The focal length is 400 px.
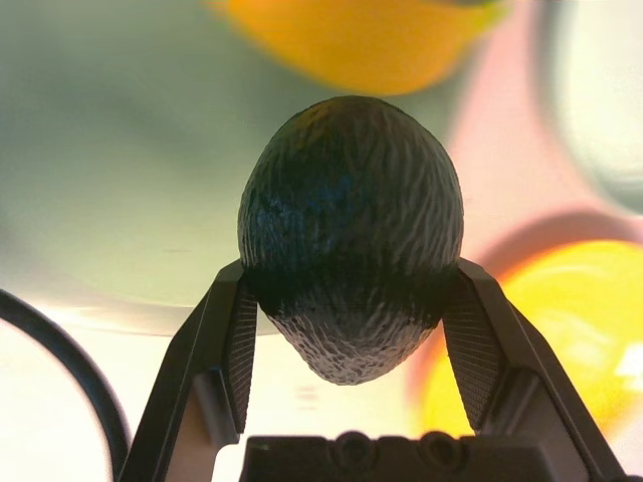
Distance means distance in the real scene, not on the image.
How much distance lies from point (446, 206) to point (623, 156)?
192mm

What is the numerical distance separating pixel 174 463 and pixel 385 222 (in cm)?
6.0

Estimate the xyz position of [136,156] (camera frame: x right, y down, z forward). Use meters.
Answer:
(-0.070, -0.033, 0.153)

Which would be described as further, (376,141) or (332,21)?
(332,21)

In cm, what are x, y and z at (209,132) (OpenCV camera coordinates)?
(-4.2, -4.3, 15.7)

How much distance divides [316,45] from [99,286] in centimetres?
13.6

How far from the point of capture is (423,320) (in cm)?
10.4

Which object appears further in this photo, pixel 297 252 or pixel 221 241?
pixel 221 241

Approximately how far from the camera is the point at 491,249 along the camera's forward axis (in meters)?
0.220

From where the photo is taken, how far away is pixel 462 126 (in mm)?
186

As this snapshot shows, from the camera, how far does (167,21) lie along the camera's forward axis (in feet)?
0.455

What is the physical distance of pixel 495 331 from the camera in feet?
0.289

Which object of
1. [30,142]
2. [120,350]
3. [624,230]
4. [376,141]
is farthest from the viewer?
[624,230]

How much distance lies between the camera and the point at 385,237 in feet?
0.282

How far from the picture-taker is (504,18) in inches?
6.71

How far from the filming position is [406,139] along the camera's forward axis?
0.289 ft

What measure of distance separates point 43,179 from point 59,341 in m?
0.075

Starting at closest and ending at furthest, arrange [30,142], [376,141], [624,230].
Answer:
[376,141] → [30,142] → [624,230]

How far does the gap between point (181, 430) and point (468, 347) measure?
71 millimetres

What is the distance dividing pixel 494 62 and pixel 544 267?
4.78 inches

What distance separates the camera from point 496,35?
0.172 metres

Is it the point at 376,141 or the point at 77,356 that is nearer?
the point at 376,141

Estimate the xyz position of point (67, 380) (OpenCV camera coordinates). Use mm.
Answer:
(-117, 66, 184)
